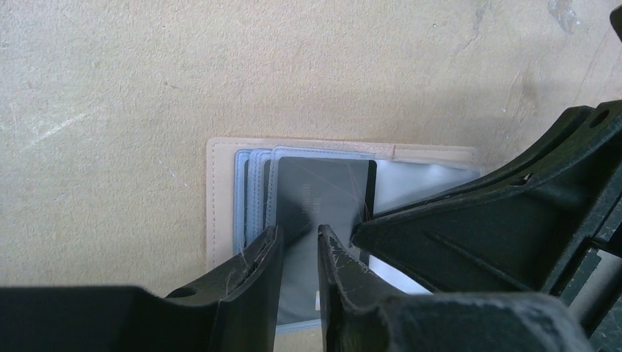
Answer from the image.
Is the black card near (325, 186) inside 0.06m of the manipulator's finger tips? Yes.
